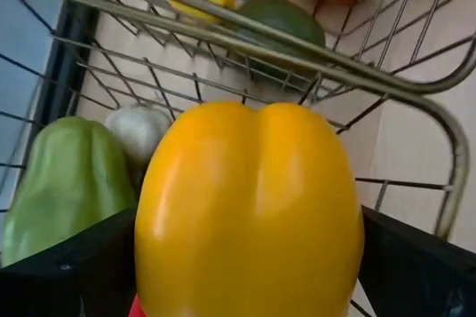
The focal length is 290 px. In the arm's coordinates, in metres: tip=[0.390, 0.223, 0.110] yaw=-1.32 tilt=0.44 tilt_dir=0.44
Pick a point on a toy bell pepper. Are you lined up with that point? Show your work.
Toy bell pepper: at (250, 226)
Going straight down, the gripper lands at: (251, 212)
Gap right in the image ≈ 0.000 m
Gap up in the image ≈ -0.001 m
Image right, in the arm's axes = (cos(yaw), sin(yaw)) = (cos(-1.32), sin(-1.32)) = (0.248, -0.969)
Image up, in the arm's axes = (-sin(yaw), cos(yaw)) = (0.969, 0.248)
Move = gap right × image right + gap up × image up = 0.000 × (0.248, -0.969) + (-0.001) × (0.969, 0.248) = (-0.001, 0.000) m
New position = tip + move = (0.390, 0.223) + (-0.001, 0.000) = (0.389, 0.223) m
Length of the move = √((-0.001)² + 0.000²) = 0.001 m
Lined up (within 0.02 m)? 0.001 < 0.02, so yes
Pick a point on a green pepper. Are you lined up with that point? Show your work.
Green pepper: at (75, 191)
Going straight down, the gripper lands at: (251, 212)
Gap right in the image ≈ -0.091 m
Gap up in the image ≈ 0.008 m
Image right, in the arm's axes = (cos(yaw), sin(yaw)) = (cos(-1.32), sin(-1.32)) = (0.248, -0.969)
Image up, in the arm's axes = (-sin(yaw), cos(yaw)) = (0.969, 0.248)
Move = gap right × image right + gap up × image up = -0.091 × (0.248, -0.969) + 0.008 × (0.969, 0.248) = (-0.015, 0.090) m
New position = tip + move = (0.390, 0.223) + (-0.015, 0.090) = (0.375, 0.313) m
Length of the move = √((-0.015)² + 0.090²) = 0.091 m
Lined up (within 0.02 m)? 0.091 ≥ 0.02, so no
